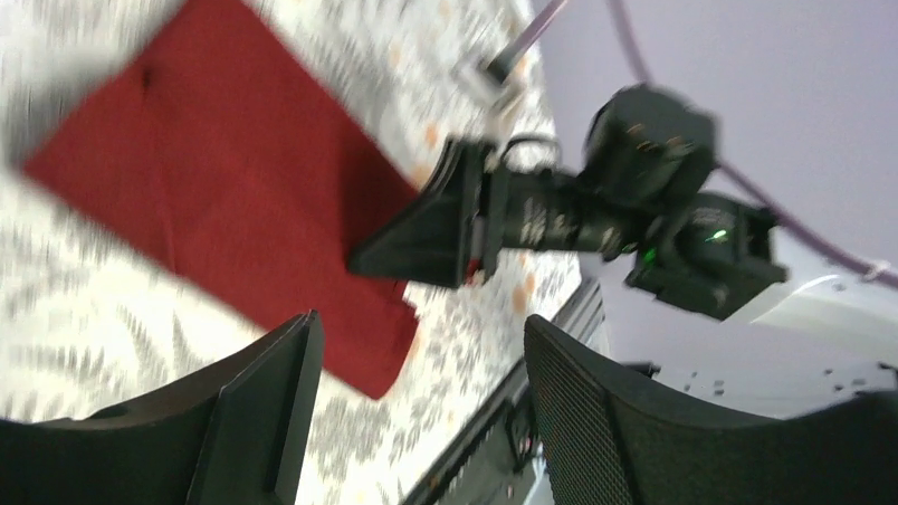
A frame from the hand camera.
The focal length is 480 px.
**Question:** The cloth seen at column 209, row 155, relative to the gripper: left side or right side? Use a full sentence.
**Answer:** Relative to the gripper, the cloth seen at column 209, row 155 is on the left.

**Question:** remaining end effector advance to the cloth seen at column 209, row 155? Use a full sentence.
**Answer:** Looking down the gripper's axis, the fingertips are behind the cloth seen at column 209, row 155 by 132 mm.

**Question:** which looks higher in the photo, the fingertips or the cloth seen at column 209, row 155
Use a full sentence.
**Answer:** In the photo, the cloth seen at column 209, row 155 appears higher than the fingertips.

